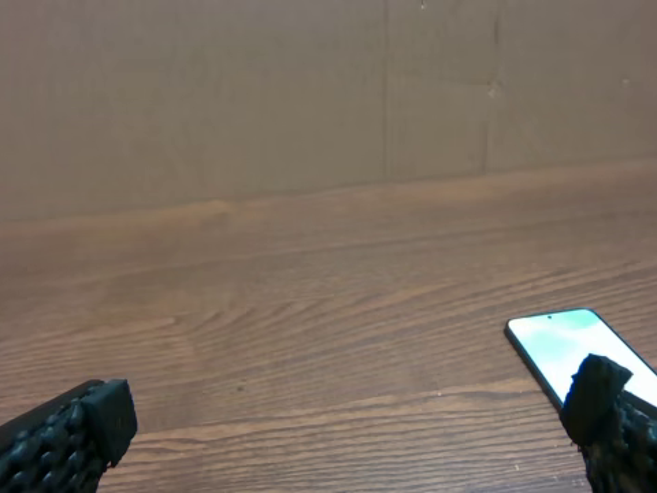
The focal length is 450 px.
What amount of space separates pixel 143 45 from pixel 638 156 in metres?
0.71

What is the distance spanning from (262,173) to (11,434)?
1.843 feet

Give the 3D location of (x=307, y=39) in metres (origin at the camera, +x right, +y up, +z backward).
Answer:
(-0.026, 0.255, -0.545)

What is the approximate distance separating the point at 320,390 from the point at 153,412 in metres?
0.12

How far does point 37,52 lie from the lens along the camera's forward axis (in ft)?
1.72

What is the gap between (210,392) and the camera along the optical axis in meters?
0.32

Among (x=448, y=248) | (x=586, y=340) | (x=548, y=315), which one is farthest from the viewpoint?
(x=448, y=248)

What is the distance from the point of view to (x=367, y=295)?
1.346 feet

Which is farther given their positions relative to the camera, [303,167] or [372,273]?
[303,167]

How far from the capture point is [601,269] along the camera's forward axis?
420 mm

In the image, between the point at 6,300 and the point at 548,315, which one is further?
the point at 6,300

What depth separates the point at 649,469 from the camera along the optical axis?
6.6 cm

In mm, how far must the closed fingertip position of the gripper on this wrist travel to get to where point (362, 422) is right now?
212

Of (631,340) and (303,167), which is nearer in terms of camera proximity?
(631,340)

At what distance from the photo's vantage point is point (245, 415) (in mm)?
302

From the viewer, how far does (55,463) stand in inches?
3.10

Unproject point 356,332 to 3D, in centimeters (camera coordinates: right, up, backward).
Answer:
(2.3, -7.1, -36.8)

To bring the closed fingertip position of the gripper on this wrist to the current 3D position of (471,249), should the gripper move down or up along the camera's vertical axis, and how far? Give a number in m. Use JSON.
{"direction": "up", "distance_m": 0.030}

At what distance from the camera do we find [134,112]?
56.4 centimetres

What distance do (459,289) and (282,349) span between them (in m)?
0.17

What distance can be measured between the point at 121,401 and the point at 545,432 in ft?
0.87

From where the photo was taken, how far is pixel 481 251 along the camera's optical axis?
46.1 centimetres

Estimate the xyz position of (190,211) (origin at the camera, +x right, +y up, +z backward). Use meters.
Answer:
(-0.184, 0.047, -0.597)

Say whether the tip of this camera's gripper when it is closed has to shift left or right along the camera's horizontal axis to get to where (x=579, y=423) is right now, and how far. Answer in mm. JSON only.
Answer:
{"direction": "right", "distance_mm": 48}

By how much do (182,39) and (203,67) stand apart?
3.8 centimetres

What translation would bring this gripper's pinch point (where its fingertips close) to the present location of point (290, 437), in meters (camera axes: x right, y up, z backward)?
(-0.025, -0.088, -0.189)

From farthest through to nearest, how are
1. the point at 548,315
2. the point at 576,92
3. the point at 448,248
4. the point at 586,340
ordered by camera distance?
the point at 576,92 → the point at 448,248 → the point at 548,315 → the point at 586,340
